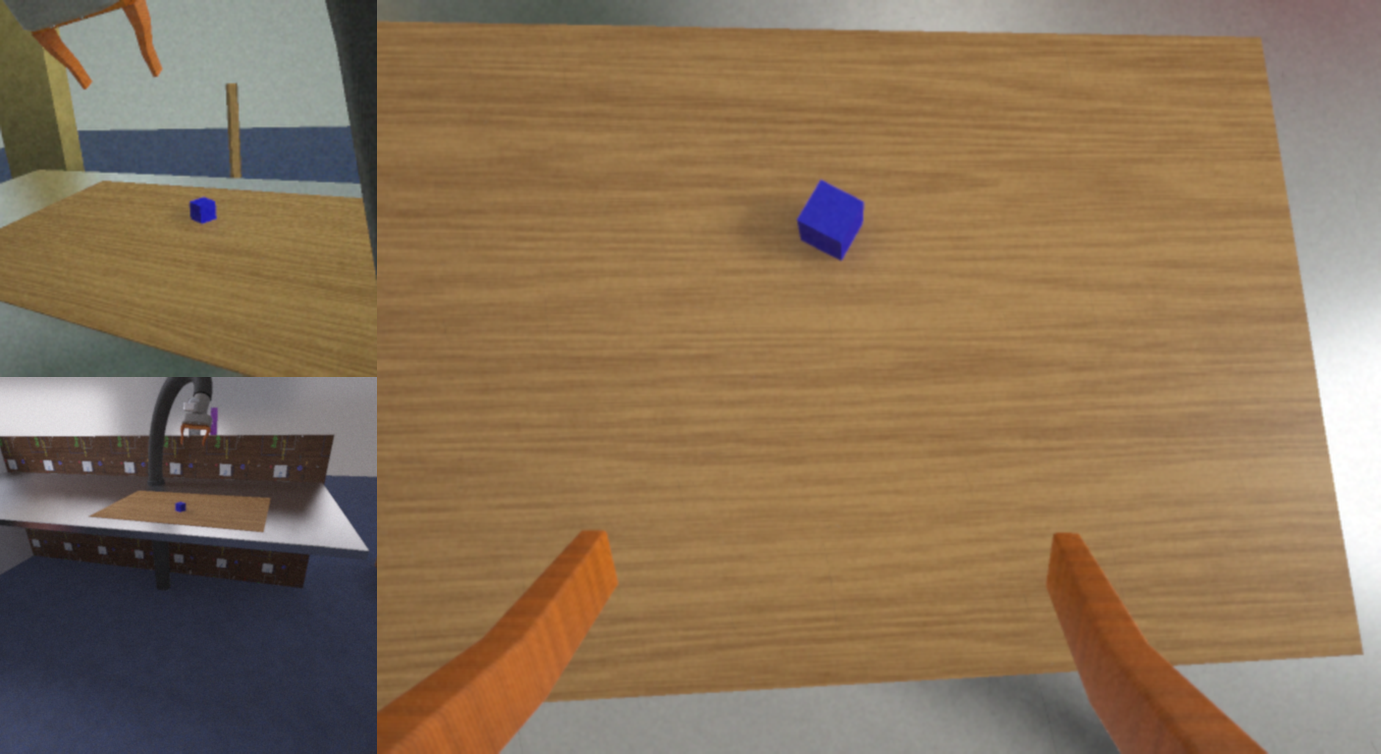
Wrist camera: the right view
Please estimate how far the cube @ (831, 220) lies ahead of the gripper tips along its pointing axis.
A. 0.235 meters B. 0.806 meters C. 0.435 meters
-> A
